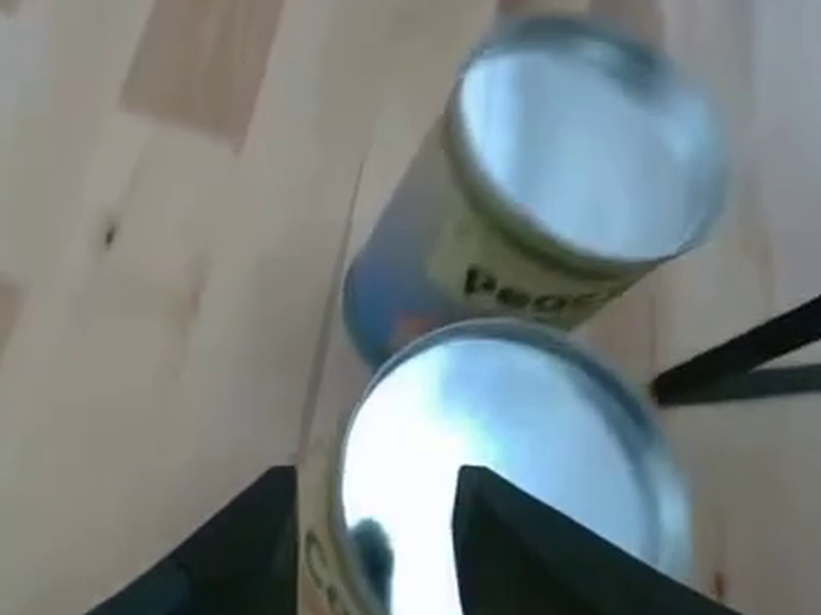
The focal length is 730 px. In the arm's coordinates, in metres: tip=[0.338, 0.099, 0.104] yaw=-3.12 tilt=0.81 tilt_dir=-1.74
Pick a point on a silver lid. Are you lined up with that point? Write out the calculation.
Silver lid: at (585, 137)
Spot straight below the gripper: (364, 522)
Offset right in the image: about 0.051 m
Offset up in the image: about 0.086 m
Image right, in the arm's axes = (cos(yaw), sin(yaw)) = (cos(-3.12), sin(-3.12)) = (-1.000, -0.022)
Image up, in the arm's axes = (-sin(yaw), cos(yaw)) = (0.022, -1.000)
Move = offset right * image right + offset up * image up = 0.051 * (-1.000, -0.022) + 0.086 * (0.022, -1.000) = (-0.049, -0.087) m
Target = tip + move = (0.338, 0.099) + (-0.049, -0.087) = (0.289, 0.012) m
Length of the move = sqrt((-0.049)^2 + (-0.087)^2) = 0.100 m
Lined up (within 0.02 m)? 0.100 >= 0.02, so no
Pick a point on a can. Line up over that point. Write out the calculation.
Can: at (565, 174)
Spot straight below the gripper: (364, 522)
Offset right in the image: about 0.045 m
Offset up in the image: about 0.075 m
Image right, in the arm's axes = (cos(yaw), sin(yaw)) = (cos(-3.12), sin(-3.12)) = (-1.000, -0.022)
Image up, in the arm's axes = (-sin(yaw), cos(yaw)) = (0.022, -1.000)
Move = offset right * image right + offset up * image up = 0.045 * (-1.000, -0.022) + 0.075 * (0.022, -1.000) = (-0.043, -0.076) m
Target = tip + move = (0.338, 0.099) + (-0.043, -0.076) = (0.295, 0.023) m
Length of the move = sqrt((-0.043)^2 + (-0.076)^2) = 0.087 m
Lined up to begin with (within 0.02 m)? 0.087 >= 0.02, so no
